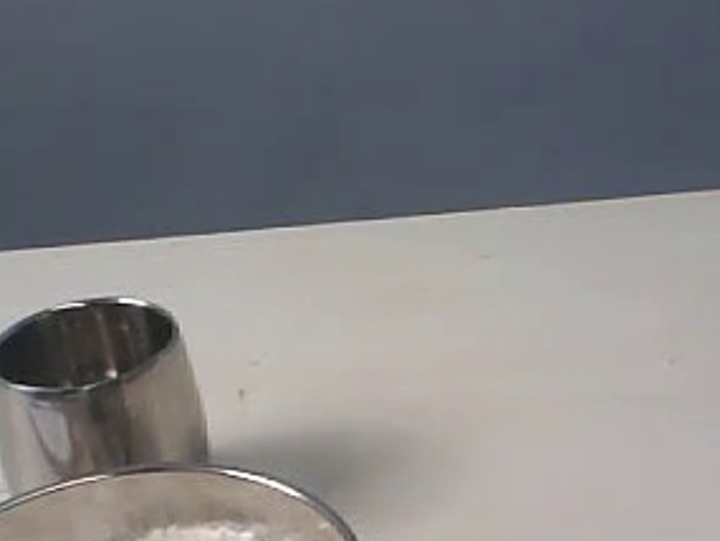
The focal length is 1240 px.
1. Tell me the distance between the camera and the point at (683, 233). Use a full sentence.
The point at (683, 233) appears at a camera distance of 65.4 centimeters.
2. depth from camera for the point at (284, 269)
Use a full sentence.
Relative to the camera, the point at (284, 269) sits at a depth of 66.1 centimeters.
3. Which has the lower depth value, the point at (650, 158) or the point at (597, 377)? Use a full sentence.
Between the point at (650, 158) and the point at (597, 377), the one that comes first in depth is the point at (597, 377).
